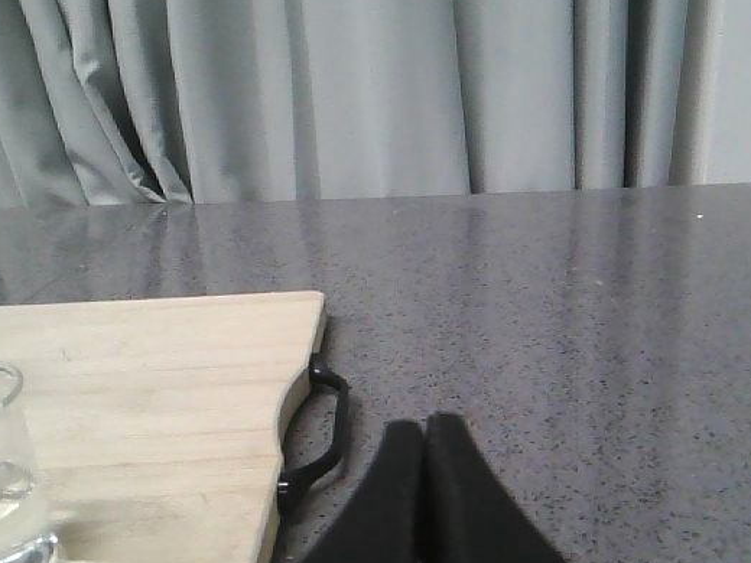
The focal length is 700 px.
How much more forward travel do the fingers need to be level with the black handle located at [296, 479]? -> About 12.3 centimeters
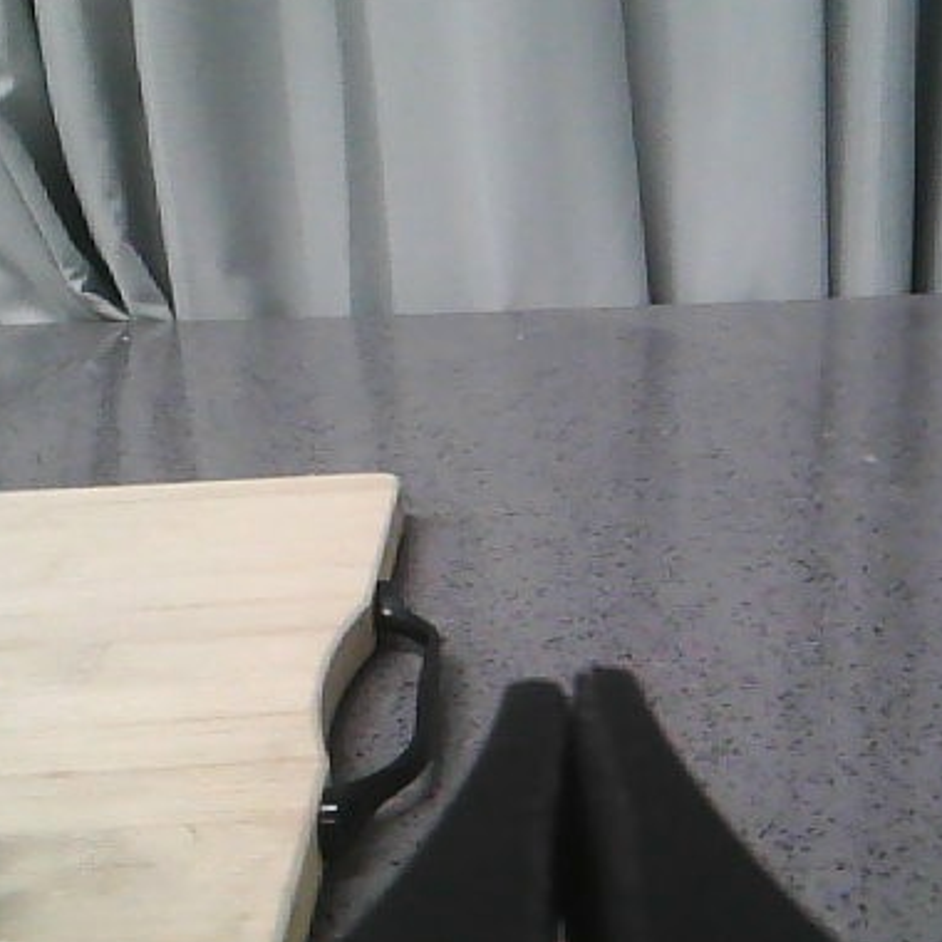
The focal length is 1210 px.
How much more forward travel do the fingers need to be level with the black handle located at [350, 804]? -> About 12.1 centimeters
